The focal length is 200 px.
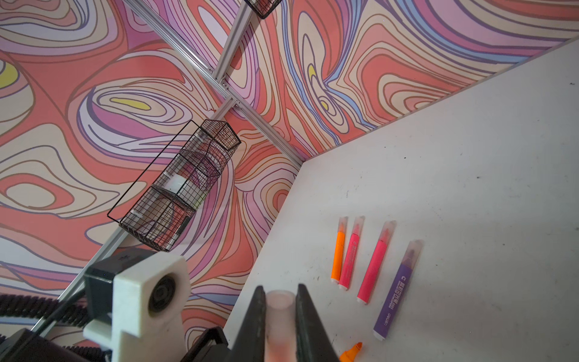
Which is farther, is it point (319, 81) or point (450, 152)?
point (319, 81)

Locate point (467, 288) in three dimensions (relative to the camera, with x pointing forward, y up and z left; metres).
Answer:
(0.238, -0.118, -0.222)

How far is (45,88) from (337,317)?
0.854m

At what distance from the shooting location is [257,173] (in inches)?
31.76

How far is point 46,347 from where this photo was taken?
137 millimetres

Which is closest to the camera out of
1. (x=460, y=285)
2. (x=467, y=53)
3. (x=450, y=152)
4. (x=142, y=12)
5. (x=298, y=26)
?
(x=460, y=285)

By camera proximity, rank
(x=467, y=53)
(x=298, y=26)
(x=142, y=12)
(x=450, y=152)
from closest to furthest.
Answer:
(x=450, y=152) → (x=467, y=53) → (x=298, y=26) → (x=142, y=12)

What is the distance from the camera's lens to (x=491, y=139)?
0.319 metres

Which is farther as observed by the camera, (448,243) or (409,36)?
(409,36)

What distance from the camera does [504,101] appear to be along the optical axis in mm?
341

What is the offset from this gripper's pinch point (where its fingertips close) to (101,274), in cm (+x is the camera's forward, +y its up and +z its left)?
(1.5, 0.3, 9.7)

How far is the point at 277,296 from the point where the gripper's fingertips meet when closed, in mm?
6

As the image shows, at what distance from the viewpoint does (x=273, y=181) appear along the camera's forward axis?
83.7 centimetres

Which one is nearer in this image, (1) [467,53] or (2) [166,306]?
(2) [166,306]

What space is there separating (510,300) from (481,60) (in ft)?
1.397

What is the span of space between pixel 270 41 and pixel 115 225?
2.115 ft

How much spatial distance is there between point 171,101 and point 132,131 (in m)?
0.153

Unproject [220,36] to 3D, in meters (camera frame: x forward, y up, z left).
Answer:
(0.637, 0.423, 0.184)

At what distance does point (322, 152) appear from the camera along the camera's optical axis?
0.817 meters

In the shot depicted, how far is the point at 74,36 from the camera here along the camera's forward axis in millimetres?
577

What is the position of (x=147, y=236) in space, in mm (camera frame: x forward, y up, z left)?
(565, -144, 367)

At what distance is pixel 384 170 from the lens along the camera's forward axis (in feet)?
1.513

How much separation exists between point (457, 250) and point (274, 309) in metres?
0.296

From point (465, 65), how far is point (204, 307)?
0.884m

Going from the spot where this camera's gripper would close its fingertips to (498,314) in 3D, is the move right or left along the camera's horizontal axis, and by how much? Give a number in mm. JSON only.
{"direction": "right", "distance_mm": 226}

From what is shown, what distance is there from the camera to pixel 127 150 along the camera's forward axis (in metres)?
0.595

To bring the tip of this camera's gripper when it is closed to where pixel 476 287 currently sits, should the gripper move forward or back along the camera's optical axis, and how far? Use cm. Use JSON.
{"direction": "forward", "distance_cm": 13.8}
